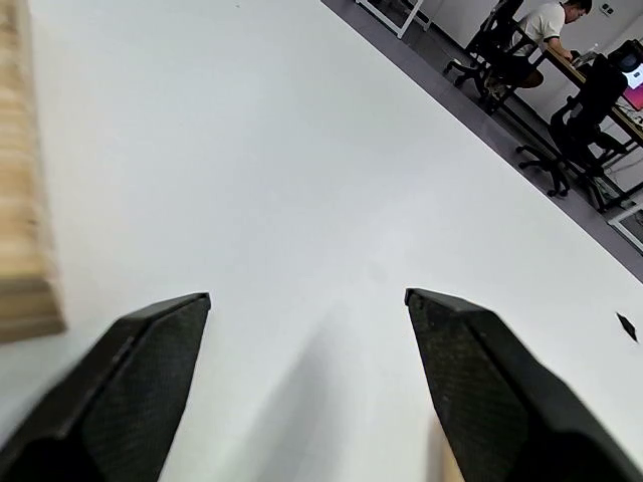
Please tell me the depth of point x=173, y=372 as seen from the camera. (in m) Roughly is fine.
~0.08m.
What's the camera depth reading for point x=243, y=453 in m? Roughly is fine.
~0.10m.
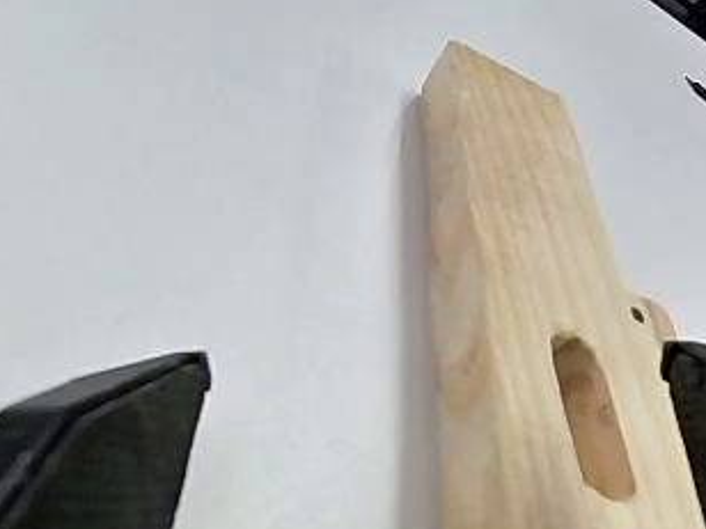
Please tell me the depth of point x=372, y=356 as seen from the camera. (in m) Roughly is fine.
~0.14m.
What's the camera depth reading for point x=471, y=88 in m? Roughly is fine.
~0.18m.
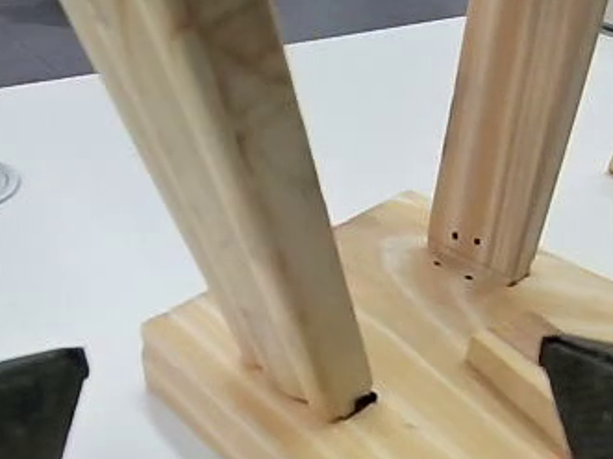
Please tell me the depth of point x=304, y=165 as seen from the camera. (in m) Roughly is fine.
~0.11m.
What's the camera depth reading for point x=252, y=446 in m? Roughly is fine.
~0.15m.
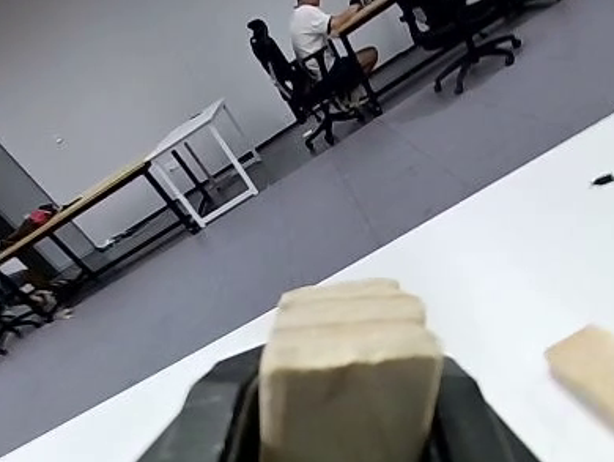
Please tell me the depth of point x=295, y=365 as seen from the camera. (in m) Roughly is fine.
~0.06m.
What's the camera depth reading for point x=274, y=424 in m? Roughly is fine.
~0.06m.
